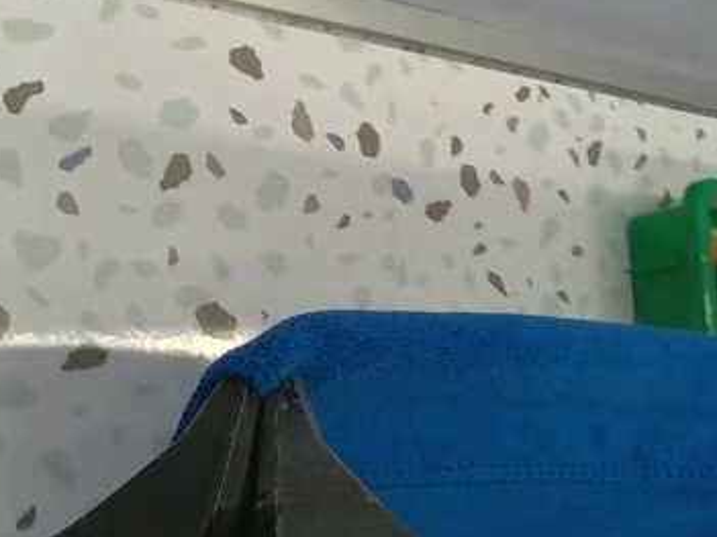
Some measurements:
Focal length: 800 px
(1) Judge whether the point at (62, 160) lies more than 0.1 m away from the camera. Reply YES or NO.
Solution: YES.
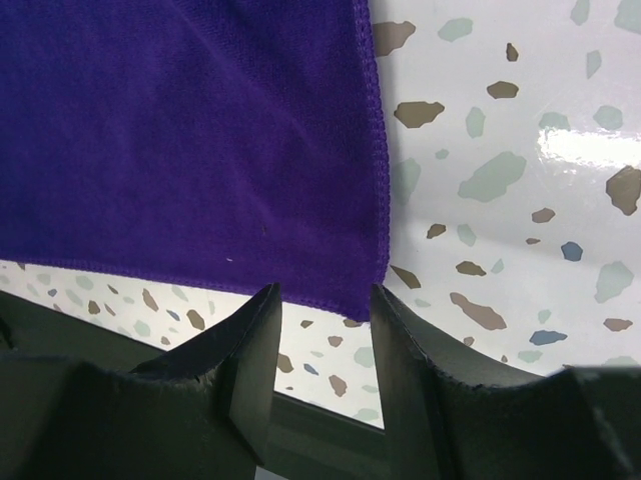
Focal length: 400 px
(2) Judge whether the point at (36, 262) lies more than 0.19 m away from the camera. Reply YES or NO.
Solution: YES.
